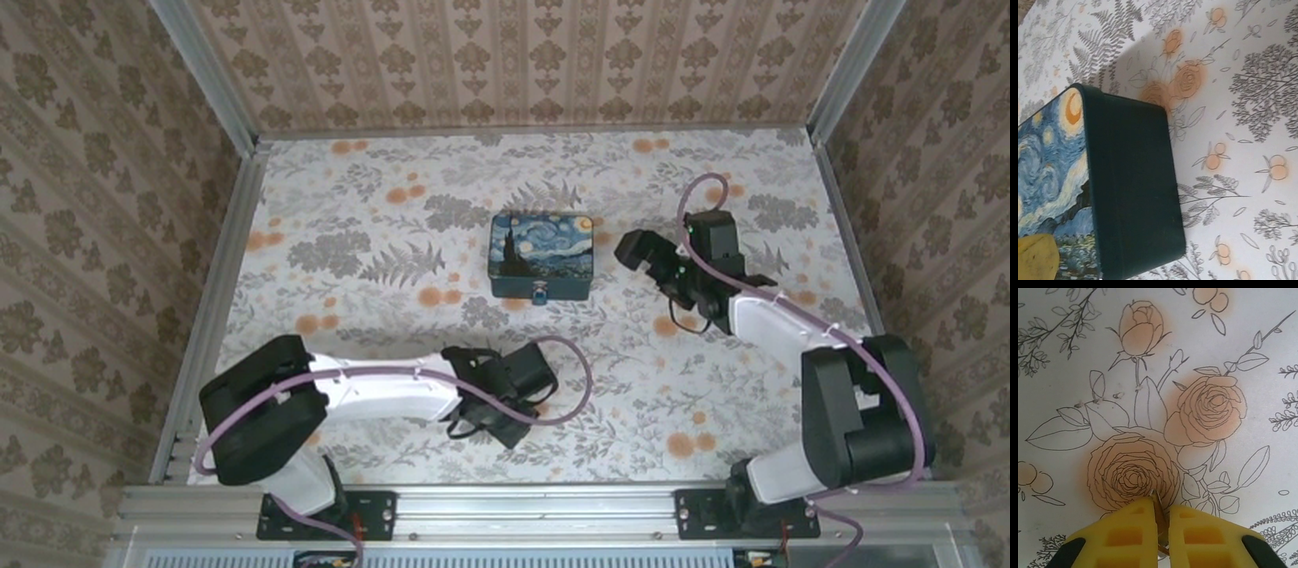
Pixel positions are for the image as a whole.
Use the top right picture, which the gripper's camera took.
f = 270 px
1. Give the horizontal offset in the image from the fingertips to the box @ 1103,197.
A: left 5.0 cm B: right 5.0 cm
A
